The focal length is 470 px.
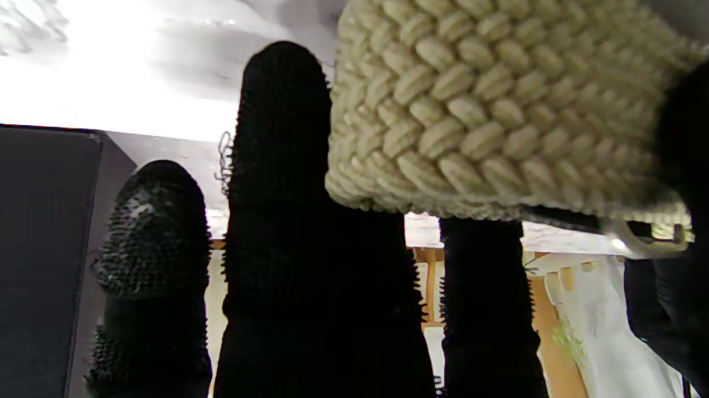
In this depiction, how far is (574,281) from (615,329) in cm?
16.3

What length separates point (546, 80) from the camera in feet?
0.196

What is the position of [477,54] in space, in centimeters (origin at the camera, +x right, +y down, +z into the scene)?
(1.6, -1.9, 6.0)

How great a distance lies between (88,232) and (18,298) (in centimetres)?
2.6

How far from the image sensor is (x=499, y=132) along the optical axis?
5.9 cm

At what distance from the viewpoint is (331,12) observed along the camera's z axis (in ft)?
0.286

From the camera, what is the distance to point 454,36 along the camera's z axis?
0.200 feet

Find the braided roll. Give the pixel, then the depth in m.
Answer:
[500,92], 0.059 m

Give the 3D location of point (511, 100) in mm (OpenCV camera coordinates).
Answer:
(21, -13, 59)

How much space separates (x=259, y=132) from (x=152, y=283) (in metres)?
0.049

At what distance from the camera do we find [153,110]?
139 millimetres

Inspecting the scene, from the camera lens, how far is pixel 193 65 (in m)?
0.110

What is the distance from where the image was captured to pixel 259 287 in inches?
3.05

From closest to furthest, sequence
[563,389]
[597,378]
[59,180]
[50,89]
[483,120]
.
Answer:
1. [483,120]
2. [50,89]
3. [59,180]
4. [563,389]
5. [597,378]

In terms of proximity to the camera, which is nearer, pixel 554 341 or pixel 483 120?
pixel 483 120

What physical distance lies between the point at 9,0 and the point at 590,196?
105 millimetres

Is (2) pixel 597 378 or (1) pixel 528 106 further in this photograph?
(2) pixel 597 378

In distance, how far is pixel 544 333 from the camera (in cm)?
102.6
